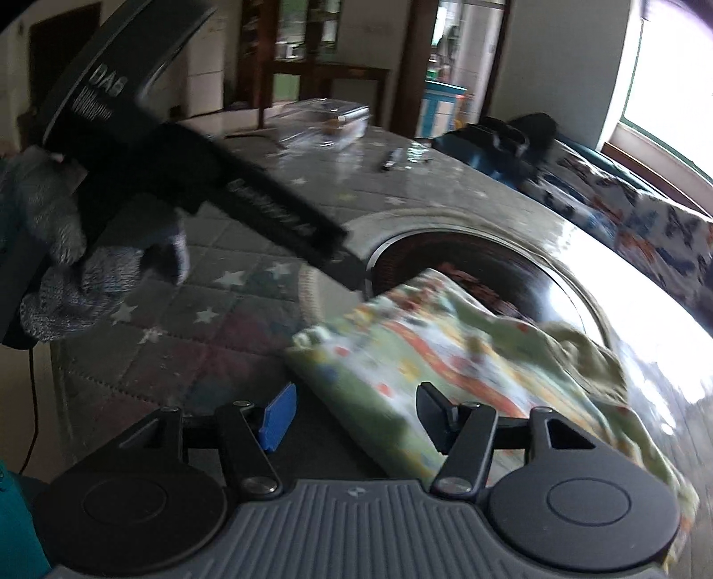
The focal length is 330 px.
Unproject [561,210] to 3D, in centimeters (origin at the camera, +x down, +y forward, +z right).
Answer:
(-48.3, 134.2, 100.0)

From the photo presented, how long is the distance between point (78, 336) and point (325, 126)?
0.474 m

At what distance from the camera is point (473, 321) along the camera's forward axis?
24.4 centimetres

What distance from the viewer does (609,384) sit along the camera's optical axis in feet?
0.678

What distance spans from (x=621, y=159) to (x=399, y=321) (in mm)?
2214

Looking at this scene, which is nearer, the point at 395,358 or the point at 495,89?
the point at 395,358

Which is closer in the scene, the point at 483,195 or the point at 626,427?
the point at 626,427

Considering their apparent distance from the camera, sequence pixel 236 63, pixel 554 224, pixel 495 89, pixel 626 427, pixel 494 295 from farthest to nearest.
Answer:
pixel 236 63, pixel 495 89, pixel 554 224, pixel 494 295, pixel 626 427

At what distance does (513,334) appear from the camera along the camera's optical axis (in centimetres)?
22.8

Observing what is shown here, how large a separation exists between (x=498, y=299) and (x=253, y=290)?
0.712ft

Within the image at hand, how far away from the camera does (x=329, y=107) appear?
1.622ft

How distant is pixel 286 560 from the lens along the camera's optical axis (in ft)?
0.128

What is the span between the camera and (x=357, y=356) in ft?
0.623

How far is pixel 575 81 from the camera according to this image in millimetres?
1253

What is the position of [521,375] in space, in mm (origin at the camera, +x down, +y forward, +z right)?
(45, 202, 111)

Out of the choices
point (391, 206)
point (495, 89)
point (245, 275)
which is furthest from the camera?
point (495, 89)

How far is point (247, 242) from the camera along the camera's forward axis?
29.4 cm

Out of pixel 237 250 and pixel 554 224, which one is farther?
pixel 554 224

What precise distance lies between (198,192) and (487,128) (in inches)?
63.00

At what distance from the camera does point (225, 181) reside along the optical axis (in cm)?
10.5

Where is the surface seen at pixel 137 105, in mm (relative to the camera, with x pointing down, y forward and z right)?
(-73, 82, -79)

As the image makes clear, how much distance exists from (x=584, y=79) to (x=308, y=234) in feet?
7.049

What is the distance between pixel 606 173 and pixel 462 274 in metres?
1.686
